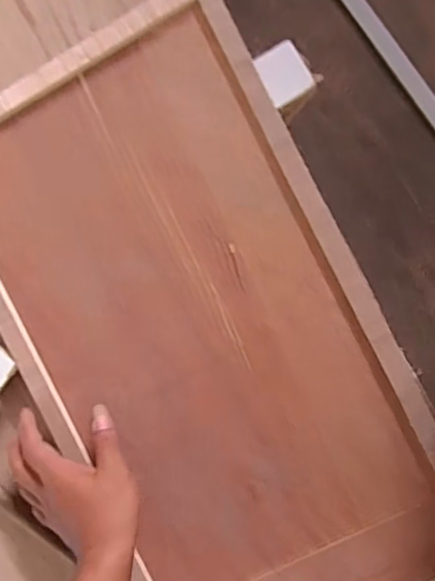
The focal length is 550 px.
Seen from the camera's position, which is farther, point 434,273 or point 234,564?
point 434,273

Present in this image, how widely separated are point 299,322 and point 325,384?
2.55 inches

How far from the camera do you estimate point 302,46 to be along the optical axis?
4.256ft

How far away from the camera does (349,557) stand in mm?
508

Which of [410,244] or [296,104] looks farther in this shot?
[410,244]

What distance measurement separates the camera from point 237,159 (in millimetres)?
538

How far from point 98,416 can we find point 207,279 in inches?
6.70

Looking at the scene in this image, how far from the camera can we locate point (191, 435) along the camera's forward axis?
539 millimetres

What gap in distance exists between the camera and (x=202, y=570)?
52.9 centimetres

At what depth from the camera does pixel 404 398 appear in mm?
495

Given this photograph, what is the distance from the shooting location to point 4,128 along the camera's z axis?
0.58 meters

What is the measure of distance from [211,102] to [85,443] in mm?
353

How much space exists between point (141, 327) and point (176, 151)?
0.570 ft

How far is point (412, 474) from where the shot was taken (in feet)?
1.64

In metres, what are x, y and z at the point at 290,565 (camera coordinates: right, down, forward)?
(0.071, 0.267, 0.515)

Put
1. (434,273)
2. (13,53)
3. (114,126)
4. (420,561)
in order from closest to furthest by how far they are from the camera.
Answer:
(420,561), (114,126), (13,53), (434,273)

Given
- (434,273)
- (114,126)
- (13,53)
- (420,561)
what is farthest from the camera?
(434,273)

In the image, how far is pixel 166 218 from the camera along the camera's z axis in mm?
549

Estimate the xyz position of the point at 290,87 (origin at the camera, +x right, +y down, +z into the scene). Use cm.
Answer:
(7.2, -19.4, 54.2)

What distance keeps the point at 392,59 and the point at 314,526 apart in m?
1.10

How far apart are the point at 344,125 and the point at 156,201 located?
2.836ft

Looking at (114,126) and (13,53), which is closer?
(114,126)

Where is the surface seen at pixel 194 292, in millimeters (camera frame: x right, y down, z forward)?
(-21, 3, 542)
